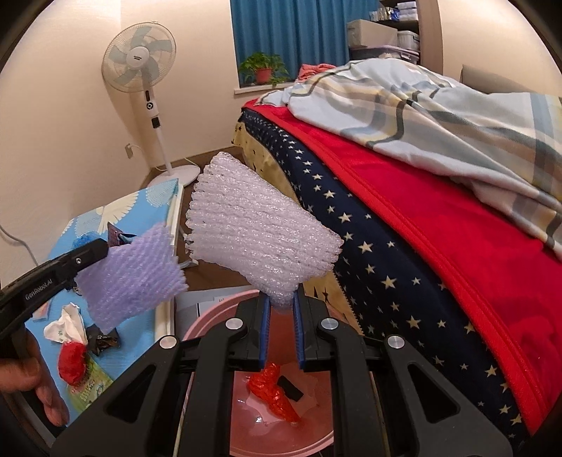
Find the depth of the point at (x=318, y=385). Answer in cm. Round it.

Roughly 39 centimetres from the viewpoint.

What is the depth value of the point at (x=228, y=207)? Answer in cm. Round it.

It's about 11 centimetres away.

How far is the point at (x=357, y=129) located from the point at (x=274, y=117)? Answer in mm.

Around 257 millimetres, point to point.

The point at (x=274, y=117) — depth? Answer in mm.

It's 494 millimetres away.

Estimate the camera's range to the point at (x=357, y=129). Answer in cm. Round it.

The depth is 32 centimetres.

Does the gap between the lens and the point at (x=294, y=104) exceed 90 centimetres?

No.

